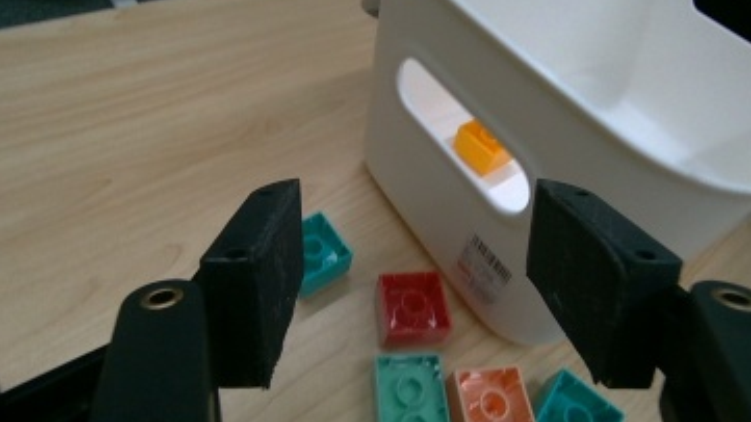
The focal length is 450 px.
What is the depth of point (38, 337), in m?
0.208
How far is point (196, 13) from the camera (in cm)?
37.7
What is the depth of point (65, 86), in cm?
30.6
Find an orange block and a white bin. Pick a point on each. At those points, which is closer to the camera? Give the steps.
Orange block: pixel (481, 152), depth ~ 28.6 cm
White bin: pixel (548, 38), depth ~ 33.6 cm
Depths: 28.6 < 33.6
Answer: orange block
